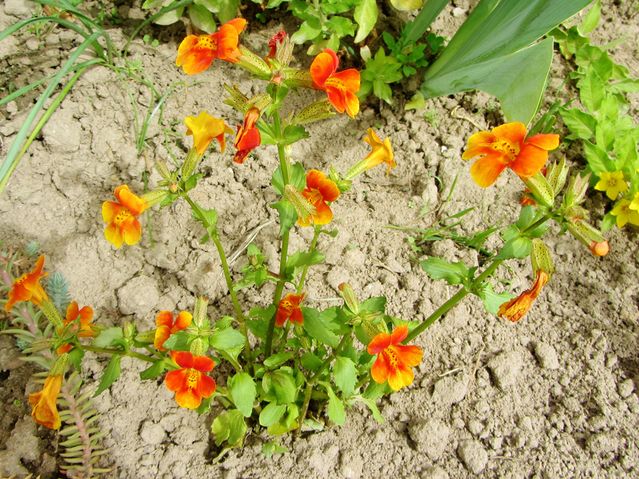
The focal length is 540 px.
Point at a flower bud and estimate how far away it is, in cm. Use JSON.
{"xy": [314, 112], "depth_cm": 22.9}
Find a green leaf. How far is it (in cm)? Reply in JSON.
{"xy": [445, 270], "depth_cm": 23.9}
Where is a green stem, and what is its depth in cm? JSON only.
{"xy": [119, 352], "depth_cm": 24.3}
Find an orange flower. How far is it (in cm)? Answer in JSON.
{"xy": [507, 152], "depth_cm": 21.7}
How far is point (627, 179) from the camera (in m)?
0.36
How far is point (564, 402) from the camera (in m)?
0.32
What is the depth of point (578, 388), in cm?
32.2
